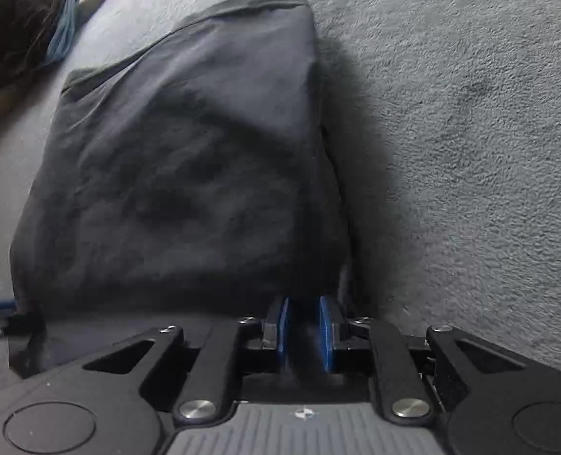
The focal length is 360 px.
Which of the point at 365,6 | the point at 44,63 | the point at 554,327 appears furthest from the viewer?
the point at 44,63

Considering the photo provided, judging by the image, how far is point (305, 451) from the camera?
0.162ft

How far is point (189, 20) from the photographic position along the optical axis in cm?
21.9

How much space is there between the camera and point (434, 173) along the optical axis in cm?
16.2

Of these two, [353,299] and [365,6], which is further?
[365,6]

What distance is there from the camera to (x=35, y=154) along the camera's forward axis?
0.34 metres

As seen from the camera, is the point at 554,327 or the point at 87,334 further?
the point at 87,334

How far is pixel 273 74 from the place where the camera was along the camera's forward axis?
171mm

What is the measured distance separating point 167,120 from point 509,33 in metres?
0.21

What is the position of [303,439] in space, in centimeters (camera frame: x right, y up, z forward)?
(0.3, -3.4, 5.2)

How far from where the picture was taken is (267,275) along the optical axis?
155 mm

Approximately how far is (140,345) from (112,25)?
470 mm

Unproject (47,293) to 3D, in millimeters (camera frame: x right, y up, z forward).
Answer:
(-159, -45, 209)

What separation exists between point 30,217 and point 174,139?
14.9cm

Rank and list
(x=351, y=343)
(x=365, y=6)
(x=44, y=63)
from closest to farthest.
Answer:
1. (x=351, y=343)
2. (x=365, y=6)
3. (x=44, y=63)

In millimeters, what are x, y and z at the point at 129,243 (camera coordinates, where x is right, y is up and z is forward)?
(-85, -9, 195)

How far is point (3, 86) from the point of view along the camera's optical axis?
17.23 inches

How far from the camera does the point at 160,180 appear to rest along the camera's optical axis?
0.19 m

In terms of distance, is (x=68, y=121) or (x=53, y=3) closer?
(x=68, y=121)

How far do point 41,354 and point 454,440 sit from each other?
0.822 feet

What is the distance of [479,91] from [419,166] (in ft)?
0.19

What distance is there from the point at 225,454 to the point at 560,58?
23.9 cm

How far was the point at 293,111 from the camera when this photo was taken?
154 millimetres
